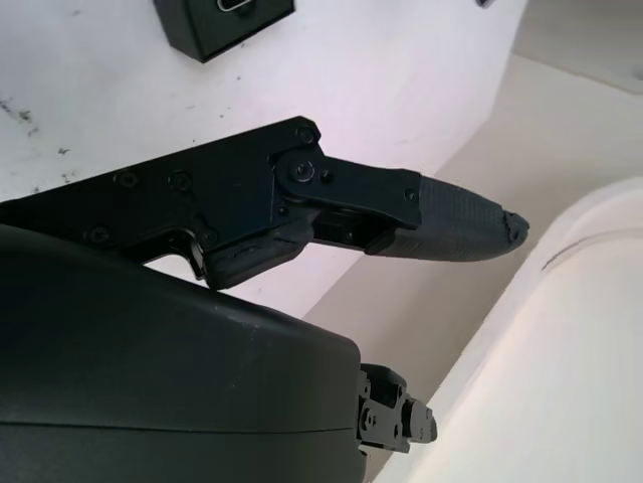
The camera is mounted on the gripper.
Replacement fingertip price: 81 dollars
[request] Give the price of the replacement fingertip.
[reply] The replacement fingertip costs 81 dollars.
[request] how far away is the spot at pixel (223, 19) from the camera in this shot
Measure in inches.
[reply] Roughly 9.3 in.
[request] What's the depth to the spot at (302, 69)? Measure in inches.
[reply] Roughly 14.3 in.
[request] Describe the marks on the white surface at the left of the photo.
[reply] The white surface has small dark specks and smudges scattered on it.
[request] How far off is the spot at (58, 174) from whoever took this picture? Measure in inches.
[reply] Roughly 9.8 in.
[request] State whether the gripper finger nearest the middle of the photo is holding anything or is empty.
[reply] The gripper finger is empty and isn't holding anything.
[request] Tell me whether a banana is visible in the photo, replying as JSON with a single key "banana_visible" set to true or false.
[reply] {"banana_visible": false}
